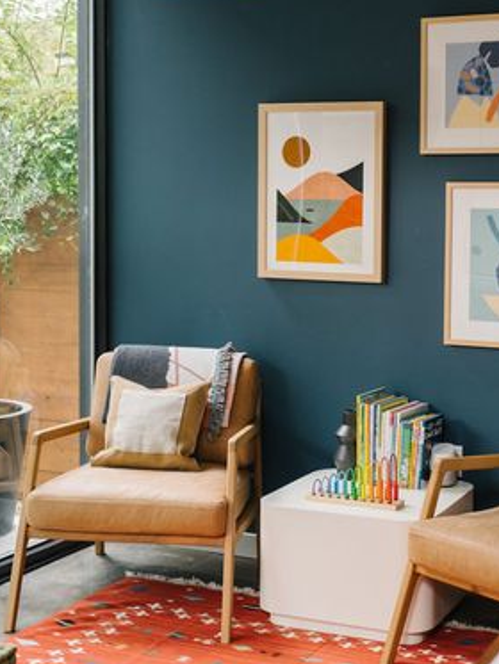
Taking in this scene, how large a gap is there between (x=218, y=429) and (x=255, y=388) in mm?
220

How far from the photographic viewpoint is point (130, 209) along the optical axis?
503 cm

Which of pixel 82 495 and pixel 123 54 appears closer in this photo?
pixel 82 495

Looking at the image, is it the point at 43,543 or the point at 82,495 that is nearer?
the point at 82,495

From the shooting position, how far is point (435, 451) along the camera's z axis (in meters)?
4.26

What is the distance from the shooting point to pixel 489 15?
13.8 feet

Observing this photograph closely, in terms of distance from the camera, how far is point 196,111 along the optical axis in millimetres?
4843

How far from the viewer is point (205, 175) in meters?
4.85

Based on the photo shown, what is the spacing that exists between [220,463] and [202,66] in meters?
1.55

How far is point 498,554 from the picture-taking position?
11.3ft

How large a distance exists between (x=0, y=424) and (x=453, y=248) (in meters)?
1.78

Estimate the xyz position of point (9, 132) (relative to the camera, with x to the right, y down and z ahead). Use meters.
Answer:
(-0.88, -0.74, 4.58)

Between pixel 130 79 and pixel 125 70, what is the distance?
45 mm

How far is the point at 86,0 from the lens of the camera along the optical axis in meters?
4.94

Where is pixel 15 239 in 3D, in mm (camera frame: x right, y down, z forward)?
(-874, -347, 4638)

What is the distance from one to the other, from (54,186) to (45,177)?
63mm

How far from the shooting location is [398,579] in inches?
156

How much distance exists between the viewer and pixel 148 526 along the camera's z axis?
4024mm

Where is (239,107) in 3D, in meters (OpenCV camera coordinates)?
(-0.04, -0.87, 4.74)

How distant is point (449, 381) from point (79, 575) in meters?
1.57
